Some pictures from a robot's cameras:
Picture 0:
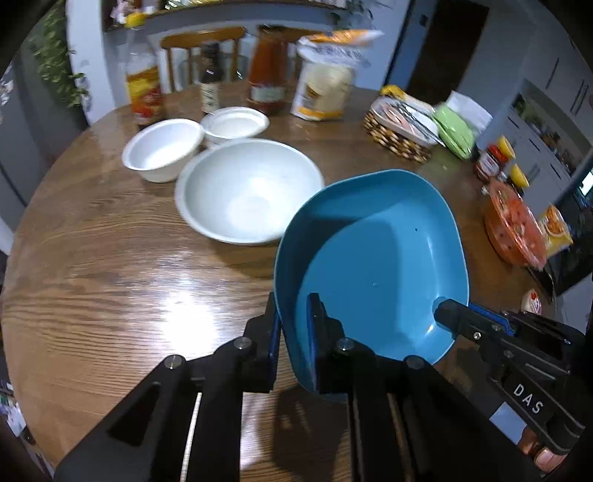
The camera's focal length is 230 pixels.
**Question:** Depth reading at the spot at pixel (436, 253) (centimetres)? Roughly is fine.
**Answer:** 14

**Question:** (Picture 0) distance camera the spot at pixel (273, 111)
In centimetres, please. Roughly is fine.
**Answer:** 38

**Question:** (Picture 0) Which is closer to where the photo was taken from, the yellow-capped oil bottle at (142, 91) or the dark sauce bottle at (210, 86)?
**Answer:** yellow-capped oil bottle

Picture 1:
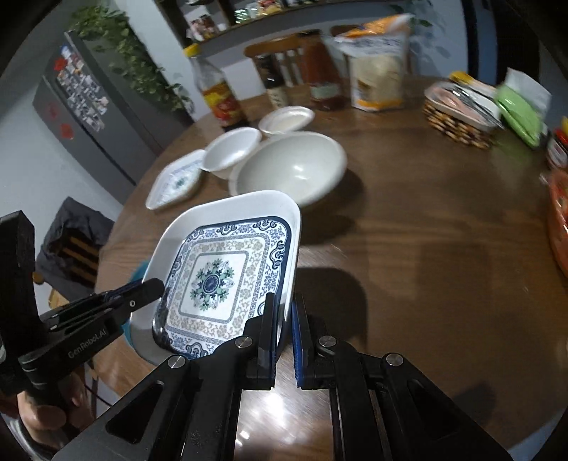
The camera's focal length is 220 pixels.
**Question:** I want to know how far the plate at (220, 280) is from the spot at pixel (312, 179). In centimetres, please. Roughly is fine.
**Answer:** 19

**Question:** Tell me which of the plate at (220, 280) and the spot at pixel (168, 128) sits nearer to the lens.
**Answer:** plate at (220, 280)

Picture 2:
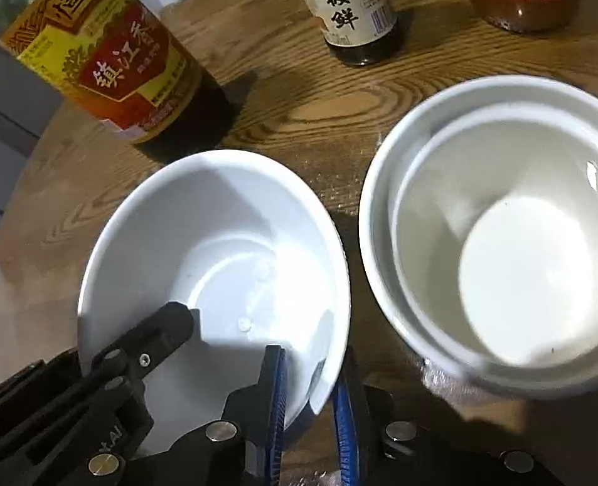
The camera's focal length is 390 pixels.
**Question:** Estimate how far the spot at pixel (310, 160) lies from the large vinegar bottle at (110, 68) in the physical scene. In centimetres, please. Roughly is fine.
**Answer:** 11

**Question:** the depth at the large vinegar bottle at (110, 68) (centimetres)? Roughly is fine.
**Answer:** 15

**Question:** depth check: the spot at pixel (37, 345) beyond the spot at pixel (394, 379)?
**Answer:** Yes

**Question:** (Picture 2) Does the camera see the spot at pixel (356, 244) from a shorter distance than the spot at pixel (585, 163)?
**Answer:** No

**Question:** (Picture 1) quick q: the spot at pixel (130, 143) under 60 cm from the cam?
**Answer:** No

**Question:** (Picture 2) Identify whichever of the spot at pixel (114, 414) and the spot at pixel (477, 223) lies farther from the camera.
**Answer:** spot at pixel (477, 223)

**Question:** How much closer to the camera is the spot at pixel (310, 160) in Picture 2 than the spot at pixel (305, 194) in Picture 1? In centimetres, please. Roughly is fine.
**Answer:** 9

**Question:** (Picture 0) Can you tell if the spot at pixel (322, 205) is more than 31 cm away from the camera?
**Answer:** No

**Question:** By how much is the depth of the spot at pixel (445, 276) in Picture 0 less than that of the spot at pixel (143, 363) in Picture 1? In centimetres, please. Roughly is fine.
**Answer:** 10

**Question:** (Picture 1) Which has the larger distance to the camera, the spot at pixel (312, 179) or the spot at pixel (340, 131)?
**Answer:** spot at pixel (340, 131)

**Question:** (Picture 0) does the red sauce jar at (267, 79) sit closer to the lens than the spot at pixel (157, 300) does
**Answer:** No

